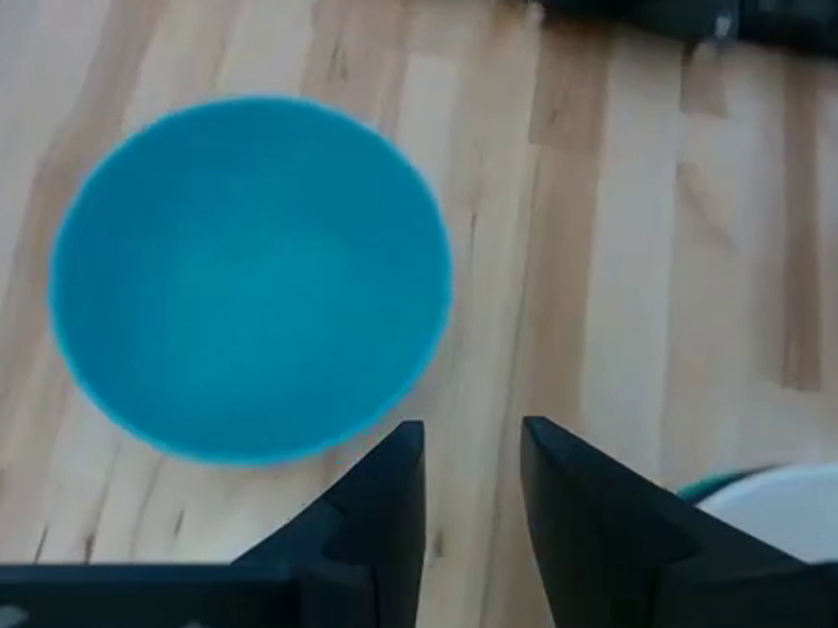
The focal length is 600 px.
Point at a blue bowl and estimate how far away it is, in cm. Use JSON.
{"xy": [249, 270], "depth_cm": 29.3}
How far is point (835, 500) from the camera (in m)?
0.191
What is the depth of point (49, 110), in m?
0.319
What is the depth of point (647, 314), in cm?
31.8
